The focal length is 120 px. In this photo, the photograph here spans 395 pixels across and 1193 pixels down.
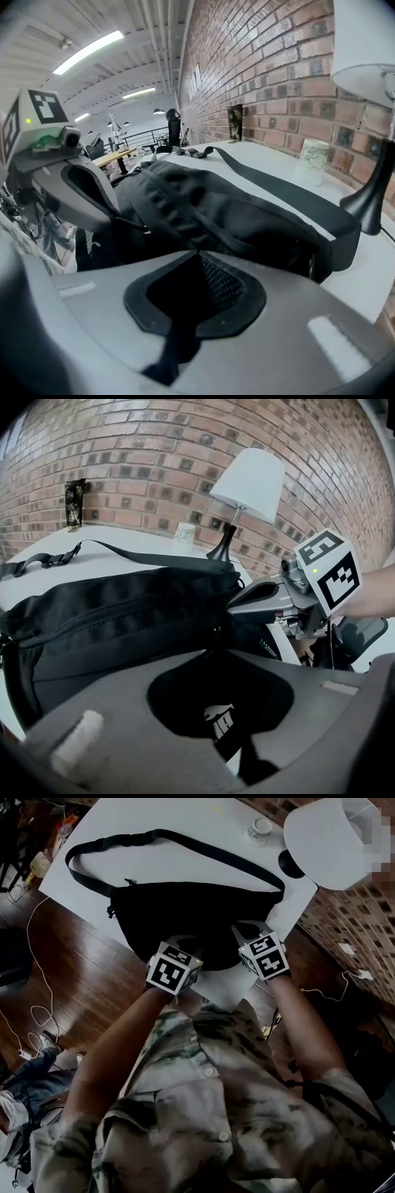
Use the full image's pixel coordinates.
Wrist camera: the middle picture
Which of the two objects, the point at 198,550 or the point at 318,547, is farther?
the point at 198,550

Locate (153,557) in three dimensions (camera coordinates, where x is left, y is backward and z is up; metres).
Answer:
(0.111, -0.280, 0.097)

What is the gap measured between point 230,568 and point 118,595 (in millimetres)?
280

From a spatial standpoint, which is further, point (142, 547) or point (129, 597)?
point (142, 547)

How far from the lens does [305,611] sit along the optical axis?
0.106 metres

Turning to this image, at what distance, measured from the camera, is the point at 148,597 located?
0.384 ft

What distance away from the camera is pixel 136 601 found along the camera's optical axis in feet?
0.359

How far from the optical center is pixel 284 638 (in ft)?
0.656

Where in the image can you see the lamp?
(247, 483)

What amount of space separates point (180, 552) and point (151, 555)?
0.111m

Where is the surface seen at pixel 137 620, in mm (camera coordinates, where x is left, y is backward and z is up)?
(53, -98, -21)

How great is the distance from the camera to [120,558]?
25.2cm

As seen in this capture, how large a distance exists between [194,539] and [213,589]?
362 millimetres

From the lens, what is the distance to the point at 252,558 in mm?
519

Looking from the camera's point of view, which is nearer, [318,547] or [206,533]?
[318,547]

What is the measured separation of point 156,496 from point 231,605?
1.545 ft

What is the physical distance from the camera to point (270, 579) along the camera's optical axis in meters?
0.166

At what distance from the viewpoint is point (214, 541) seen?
1.543 ft
